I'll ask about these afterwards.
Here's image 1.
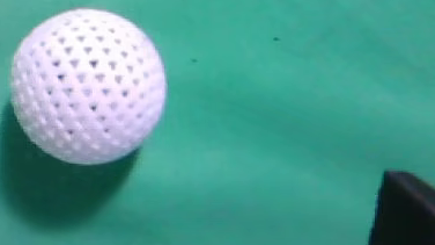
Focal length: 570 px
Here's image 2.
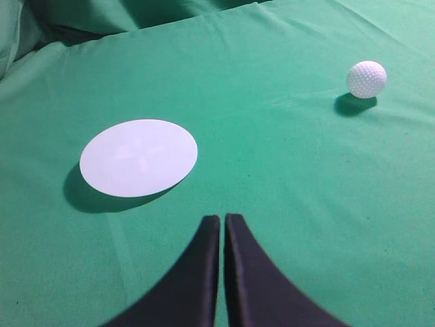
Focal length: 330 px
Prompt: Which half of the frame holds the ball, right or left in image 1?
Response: Left.

